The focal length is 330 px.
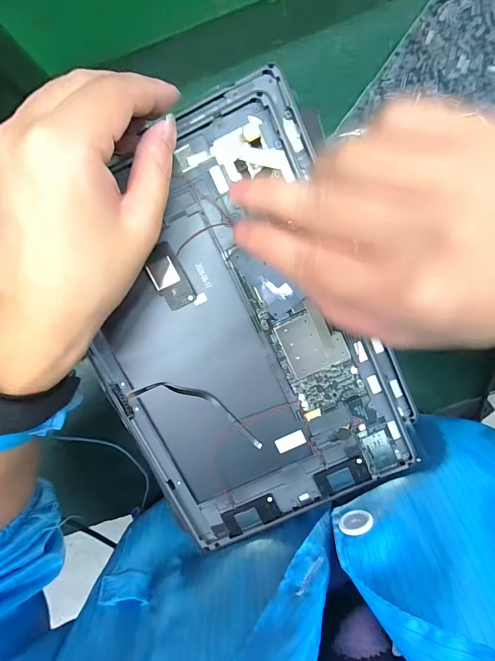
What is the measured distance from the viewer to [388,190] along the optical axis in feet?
0.36

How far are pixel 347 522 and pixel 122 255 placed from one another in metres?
0.19

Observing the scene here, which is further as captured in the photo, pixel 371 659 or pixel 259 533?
pixel 259 533

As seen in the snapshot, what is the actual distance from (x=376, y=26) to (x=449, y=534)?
1.184 feet

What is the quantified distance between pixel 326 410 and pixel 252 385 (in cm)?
5.3

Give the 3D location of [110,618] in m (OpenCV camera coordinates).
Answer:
(-0.085, 0.178, 0.202)

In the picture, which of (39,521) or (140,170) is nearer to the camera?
(140,170)

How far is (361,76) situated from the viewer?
0.900ft

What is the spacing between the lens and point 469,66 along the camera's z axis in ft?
0.86

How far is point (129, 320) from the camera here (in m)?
0.22

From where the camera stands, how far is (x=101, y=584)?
218 mm

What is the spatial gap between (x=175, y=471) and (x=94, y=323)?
0.13m

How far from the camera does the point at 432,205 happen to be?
0.10 m

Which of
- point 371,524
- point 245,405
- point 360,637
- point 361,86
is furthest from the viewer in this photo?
point 361,86

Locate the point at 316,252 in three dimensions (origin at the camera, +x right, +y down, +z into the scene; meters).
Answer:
(0.026, -0.030, 0.126)

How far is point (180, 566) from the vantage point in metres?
0.24

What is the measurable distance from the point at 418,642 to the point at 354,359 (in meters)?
0.14

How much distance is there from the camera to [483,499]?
7.57 inches

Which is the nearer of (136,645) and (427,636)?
(427,636)

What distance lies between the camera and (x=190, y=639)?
6.94 inches

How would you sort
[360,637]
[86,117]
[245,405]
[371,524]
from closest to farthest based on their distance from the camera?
[86,117], [360,637], [371,524], [245,405]

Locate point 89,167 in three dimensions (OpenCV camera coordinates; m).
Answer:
(-0.060, -0.062, 0.127)
